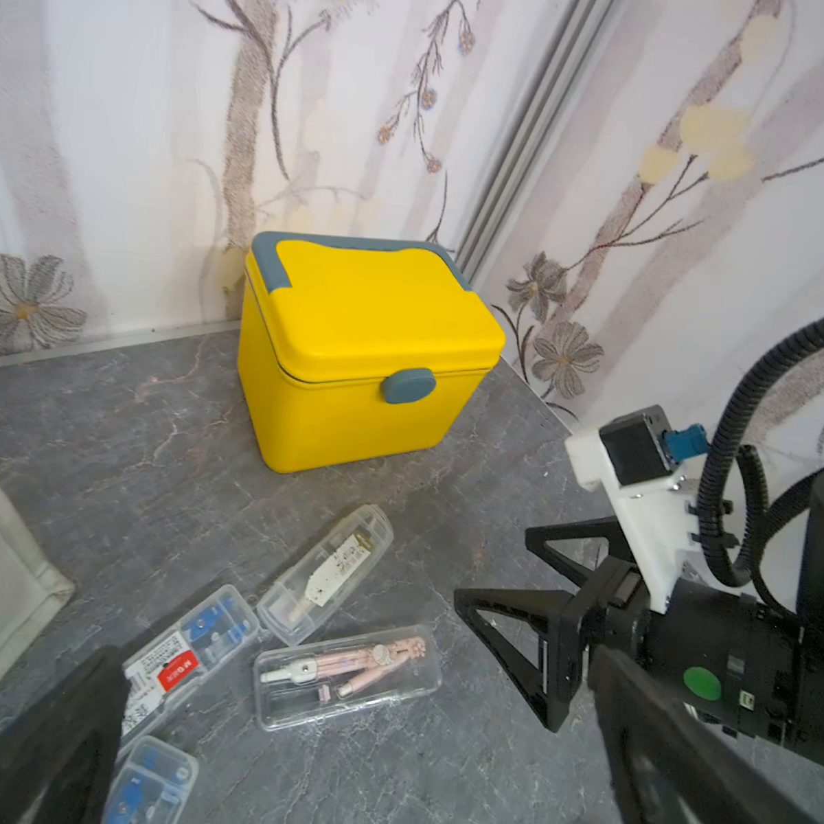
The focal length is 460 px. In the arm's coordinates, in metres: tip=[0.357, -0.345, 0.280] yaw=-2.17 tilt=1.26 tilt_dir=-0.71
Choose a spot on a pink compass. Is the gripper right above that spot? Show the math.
Pink compass: pixel (348, 673)
Going straight down, the gripper lands at: (221, 814)
Gap right in the image ≈ 0.076 m
Gap up in the image ≈ 0.076 m
Image right, in the arm's axes = (cos(yaw), sin(yaw)) = (cos(-2.17), sin(-2.17)) = (-0.564, -0.826)
Image up, in the arm's axes = (-sin(yaw), cos(yaw)) = (0.826, -0.564)
Move = gap right × image right + gap up × image up = 0.076 × (-0.564, -0.826) + 0.076 × (0.826, -0.564) = (0.020, -0.106) m
Target = tip + move = (0.357, -0.345) + (0.020, -0.106) = (0.377, -0.451) m
Distance to move = √(0.020² + (-0.106)²) = 0.108 m
Lined up (within 0.02 m)? 0.108 ≥ 0.02, so no
